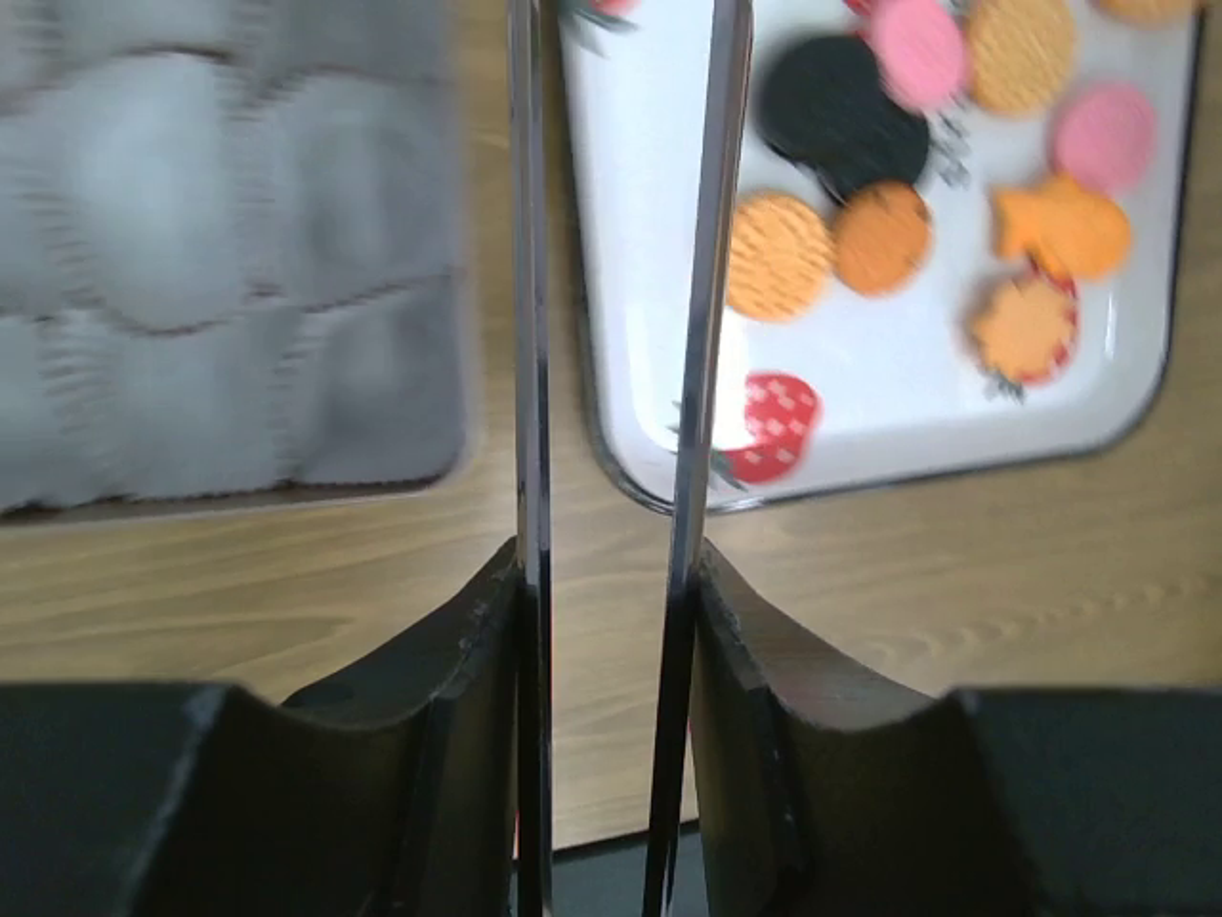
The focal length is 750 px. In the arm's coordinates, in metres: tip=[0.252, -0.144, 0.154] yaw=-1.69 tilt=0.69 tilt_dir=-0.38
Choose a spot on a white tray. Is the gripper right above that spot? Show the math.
White tray: pixel (913, 409)
Going straight down, the gripper lands at: (532, 427)
Offset right in the picture ≈ 0.166 m
Offset up in the picture ≈ 0.002 m
Picture right, in the arm's axes = (cos(yaw), sin(yaw)) = (cos(-1.69), sin(-1.69)) = (-0.119, -0.993)
Picture up, in the arm's axes = (-sin(yaw), cos(yaw)) = (0.993, -0.119)
Move = offset right * picture right + offset up * picture up = 0.166 * (-0.119, -0.993) + 0.002 * (0.993, -0.119) = (-0.018, -0.165) m
Goal = tip + move = (0.252, -0.144) + (-0.018, -0.165) = (0.234, -0.309) m
Distance to move = sqrt((-0.018)^2 + (-0.165)^2) = 0.166 m
Lined up (within 0.02 m)? 0.166 >= 0.02, so no
